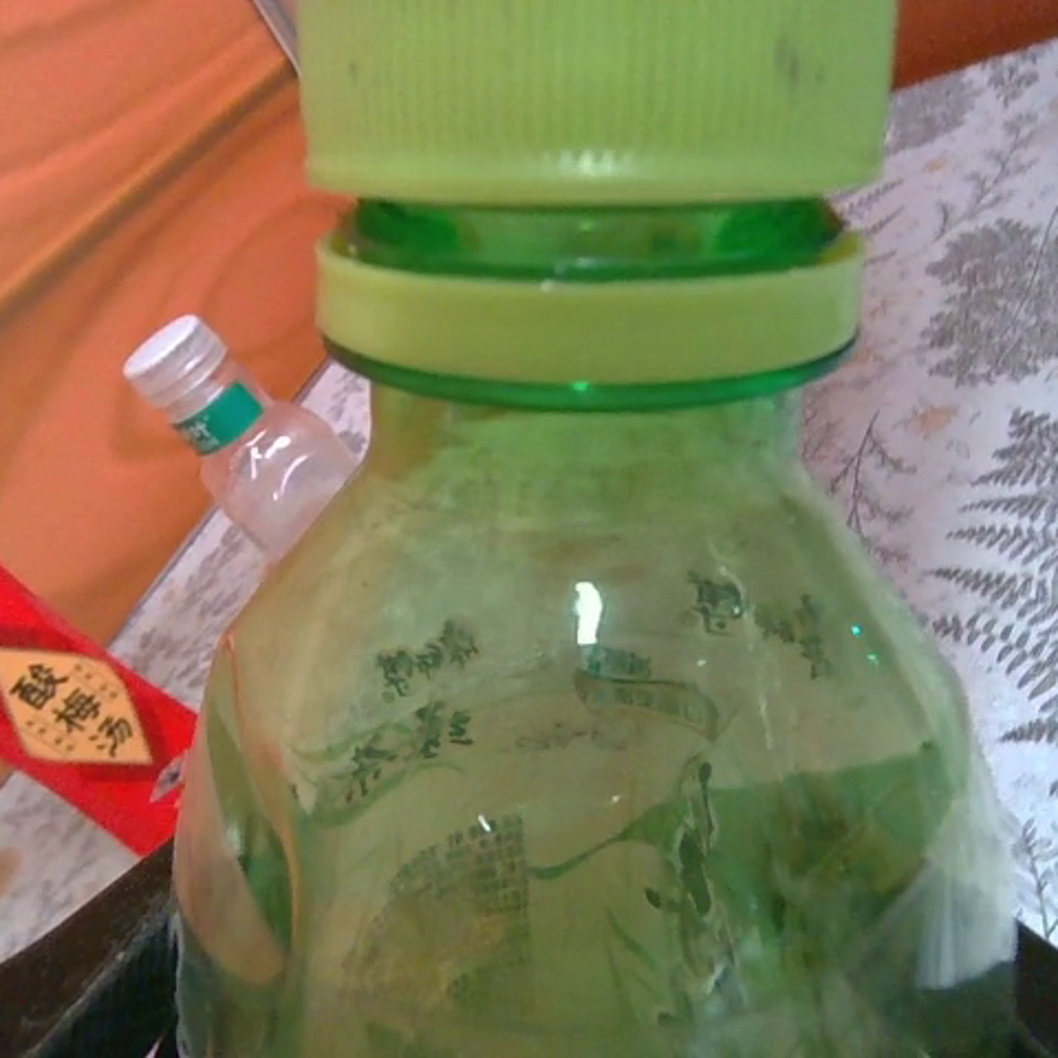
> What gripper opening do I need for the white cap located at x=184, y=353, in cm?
The white cap located at x=184, y=353: about 3.9 centimetres.
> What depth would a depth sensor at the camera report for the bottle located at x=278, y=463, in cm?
That's 37.9 centimetres.
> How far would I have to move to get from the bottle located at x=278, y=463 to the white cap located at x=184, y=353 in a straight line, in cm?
They're about 6.0 centimetres apart.
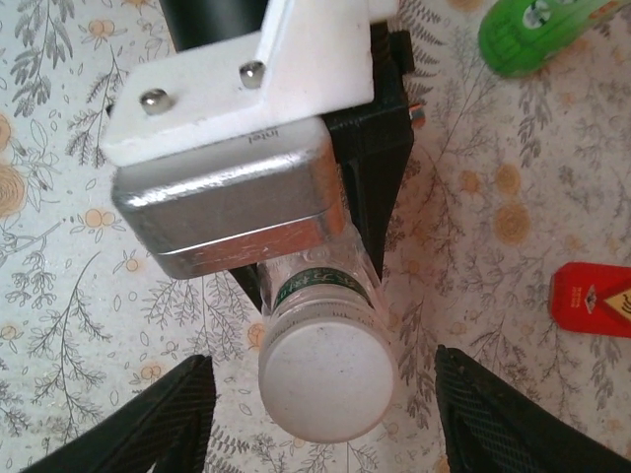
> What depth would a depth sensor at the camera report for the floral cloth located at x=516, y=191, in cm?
That's 34.7 centimetres.
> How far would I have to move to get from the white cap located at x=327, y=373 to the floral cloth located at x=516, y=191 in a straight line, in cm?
They're about 31.3 centimetres apart.
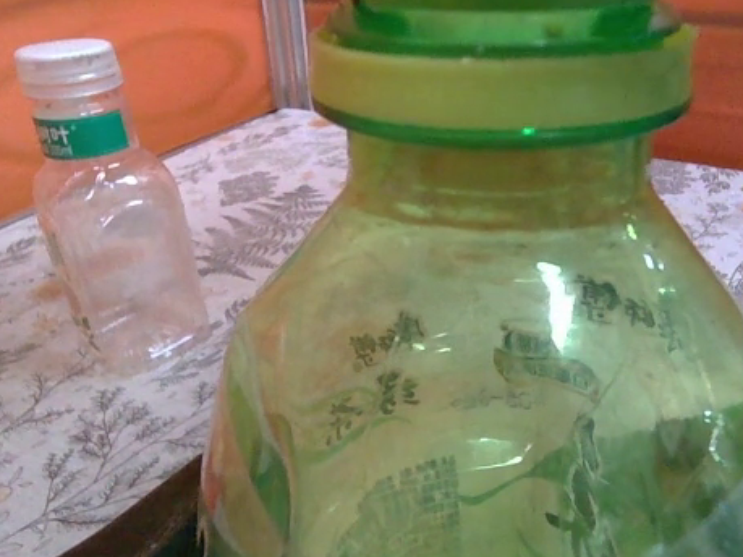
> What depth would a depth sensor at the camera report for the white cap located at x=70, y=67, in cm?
That's 26.9 centimetres.
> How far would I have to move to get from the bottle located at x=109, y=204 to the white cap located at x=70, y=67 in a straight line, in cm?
They're about 6.3 centimetres apart.
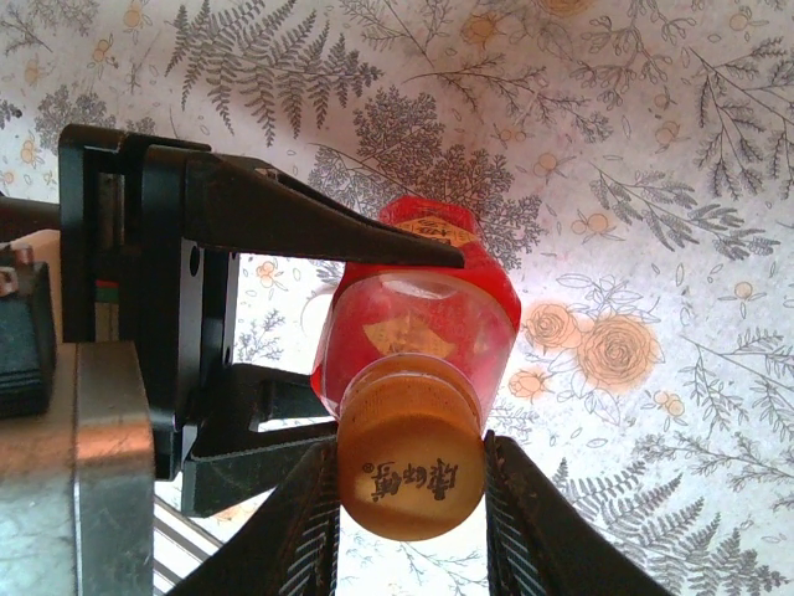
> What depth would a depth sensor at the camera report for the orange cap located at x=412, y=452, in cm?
That's 8.8 centimetres.
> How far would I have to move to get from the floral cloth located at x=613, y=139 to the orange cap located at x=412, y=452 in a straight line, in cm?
They're about 26.1 centimetres apart.
